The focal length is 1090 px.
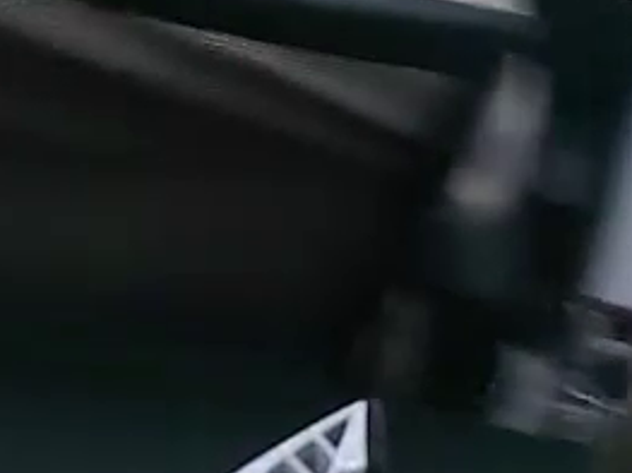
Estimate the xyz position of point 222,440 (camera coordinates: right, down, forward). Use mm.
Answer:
(-41, 91, 495)

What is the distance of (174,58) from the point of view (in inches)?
21.22

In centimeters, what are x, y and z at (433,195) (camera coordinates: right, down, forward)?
(6.7, -2.4, 62.2)

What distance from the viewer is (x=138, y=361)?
53.0 cm

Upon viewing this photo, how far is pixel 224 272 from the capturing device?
2.098 ft

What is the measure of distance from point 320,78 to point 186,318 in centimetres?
18.7

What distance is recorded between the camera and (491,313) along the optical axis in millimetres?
859

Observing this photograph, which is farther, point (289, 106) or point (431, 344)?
point (431, 344)

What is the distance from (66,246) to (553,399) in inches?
46.24

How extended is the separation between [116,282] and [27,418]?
0.15 m

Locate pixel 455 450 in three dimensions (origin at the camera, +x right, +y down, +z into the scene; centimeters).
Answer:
(6.6, 10.2, 51.8)

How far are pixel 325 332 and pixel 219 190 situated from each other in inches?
5.68

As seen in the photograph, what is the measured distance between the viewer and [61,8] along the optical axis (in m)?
0.52

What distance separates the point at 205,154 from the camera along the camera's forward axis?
1.909 ft

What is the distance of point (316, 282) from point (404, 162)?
0.11m

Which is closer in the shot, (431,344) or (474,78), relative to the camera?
(474,78)

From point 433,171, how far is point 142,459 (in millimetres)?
230

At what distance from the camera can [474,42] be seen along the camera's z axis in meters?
0.52

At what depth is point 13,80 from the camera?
54.9 cm

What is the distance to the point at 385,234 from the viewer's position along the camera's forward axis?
644 millimetres
